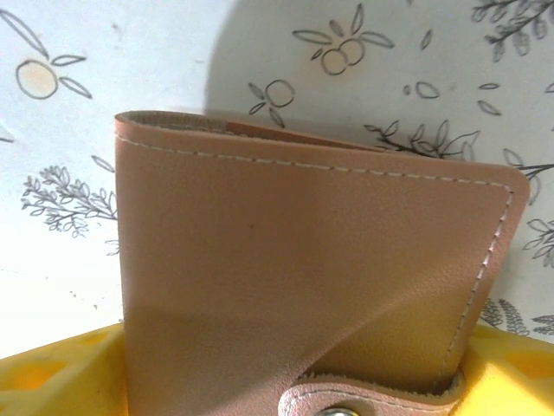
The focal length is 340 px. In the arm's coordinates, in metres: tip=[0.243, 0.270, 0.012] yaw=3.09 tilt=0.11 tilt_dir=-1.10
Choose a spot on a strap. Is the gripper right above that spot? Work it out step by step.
Strap: at (372, 400)
Going straight down, the gripper lands at: (283, 336)
Gap right in the image ≈ 0.019 m
Gap up in the image ≈ 0.005 m (measured parallel to the ground, though from here the point appears below the landing spot)
Image right, in the arm's axes = (cos(yaw), sin(yaw)) = (cos(3.09), sin(3.09)) = (-0.999, 0.052)
Image up, in the arm's axes = (-sin(yaw), cos(yaw)) = (-0.052, -0.999)
Move = gap right · image right + gap up · image up = 0.019 · (-0.999, 0.052) + 0.005 · (-0.052, -0.999) = (-0.019, -0.004) m
Target = tip + move = (0.243, 0.270) + (-0.019, -0.004) = (0.224, 0.266) m
Length of the move = √((-0.019)² + (-0.004)²) = 0.019 m
Lined up (within 0.02 m)? 0.019 < 0.02, so yes
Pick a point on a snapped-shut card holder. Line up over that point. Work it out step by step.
Snapped-shut card holder: at (295, 260)
Going straight down, the gripper lands at: (283, 336)
Gap right in the image ≈ 0.003 m
Gap up in the image ≈ 0.034 m
Image right, in the arm's axes = (cos(yaw), sin(yaw)) = (cos(3.09), sin(3.09)) = (-0.999, 0.052)
Image up, in the arm's axes = (-sin(yaw), cos(yaw)) = (-0.052, -0.999)
Move = gap right · image right + gap up · image up = 0.003 · (-0.999, 0.052) + 0.034 · (-0.052, -0.999) = (-0.005, -0.034) m
Target = tip + move = (0.243, 0.270) + (-0.005, -0.034) = (0.238, 0.236) m
Length of the move = √((-0.005)² + (-0.034)²) = 0.034 m
Already lined up (within 0.02 m)? 0.034 ≥ 0.02, so no
